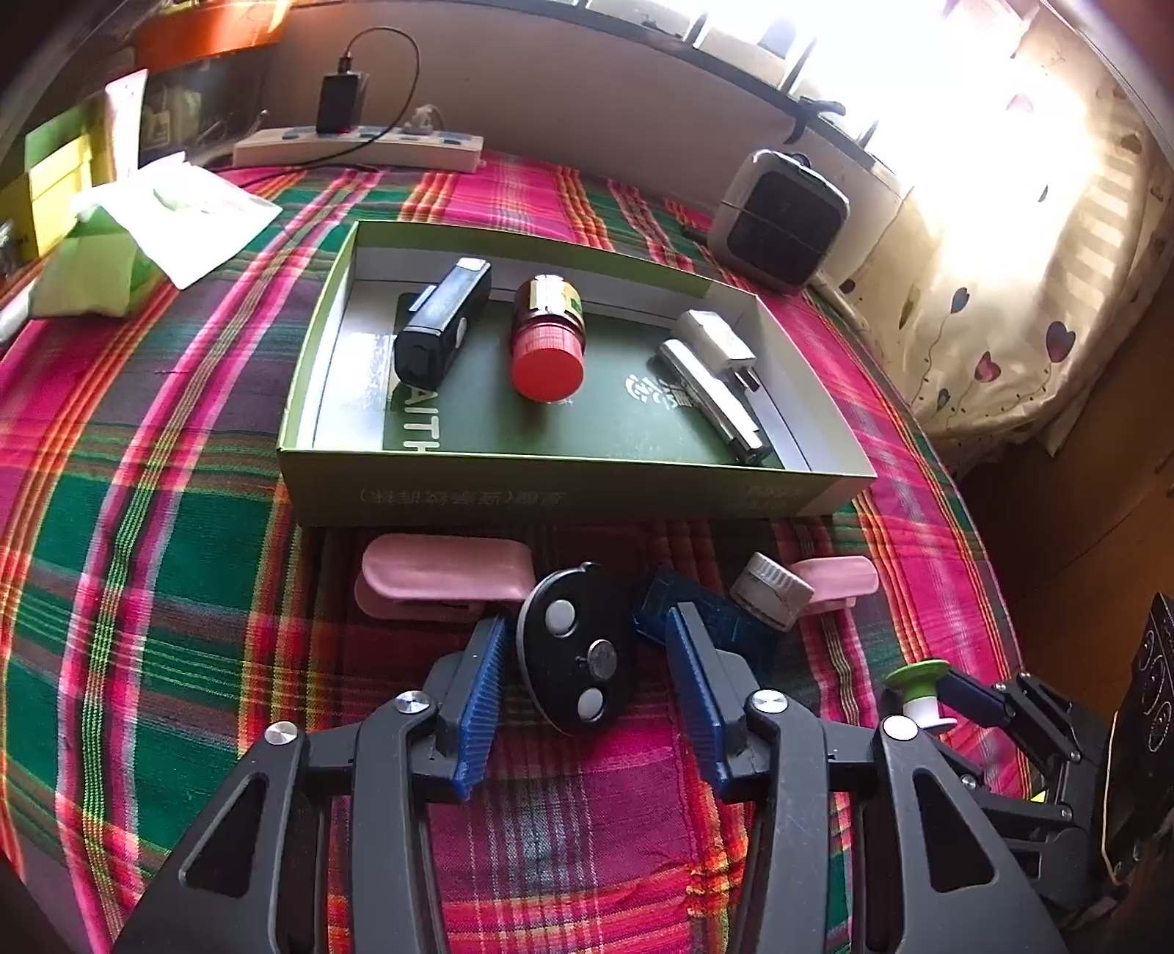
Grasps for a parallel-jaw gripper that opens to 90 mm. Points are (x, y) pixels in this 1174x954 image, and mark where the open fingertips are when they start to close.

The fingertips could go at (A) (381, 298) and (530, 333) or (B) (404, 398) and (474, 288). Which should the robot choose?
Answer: B

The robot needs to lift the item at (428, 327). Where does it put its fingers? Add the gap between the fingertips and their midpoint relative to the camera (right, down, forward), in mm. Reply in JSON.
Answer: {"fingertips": [[374, 361], [471, 383]], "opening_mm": 40, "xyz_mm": [-63, -49, 162]}

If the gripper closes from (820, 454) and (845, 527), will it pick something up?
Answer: No

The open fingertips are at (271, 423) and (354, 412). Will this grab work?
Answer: Yes

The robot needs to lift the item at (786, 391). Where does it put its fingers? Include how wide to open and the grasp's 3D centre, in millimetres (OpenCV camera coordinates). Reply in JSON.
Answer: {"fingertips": [[289, 353], [364, 351]], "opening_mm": 32, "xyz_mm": [-101, -57, 149]}

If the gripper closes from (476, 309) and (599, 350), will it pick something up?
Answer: No

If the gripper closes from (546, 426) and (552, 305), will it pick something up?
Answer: Yes

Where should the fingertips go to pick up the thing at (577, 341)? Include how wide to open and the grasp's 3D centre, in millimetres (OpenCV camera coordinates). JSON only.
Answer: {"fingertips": [[481, 343], [591, 363]], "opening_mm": 50, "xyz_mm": [-21, -64, 190]}

